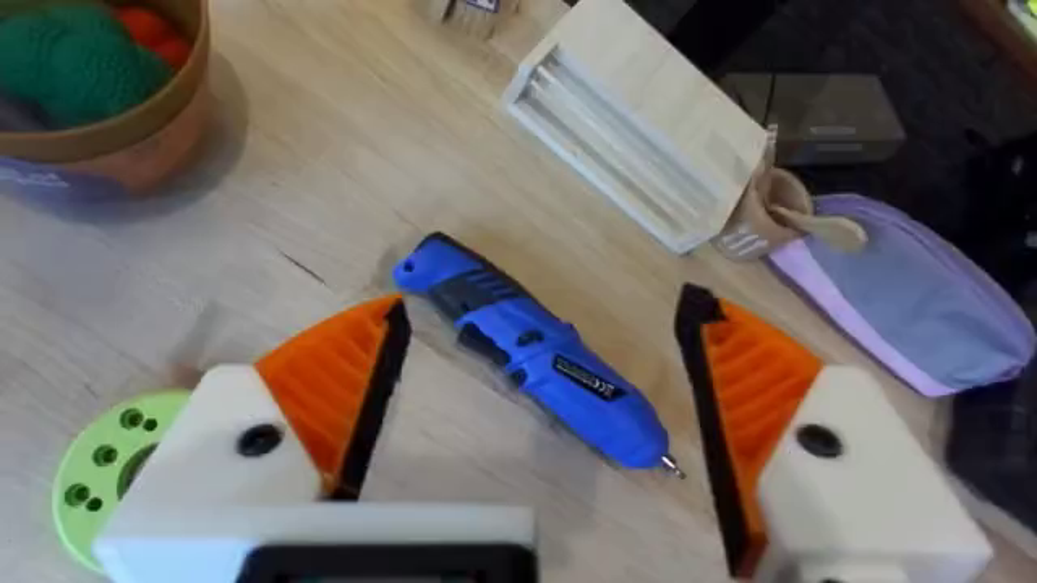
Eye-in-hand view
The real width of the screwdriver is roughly 5 cm.
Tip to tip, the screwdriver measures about 22 cm.
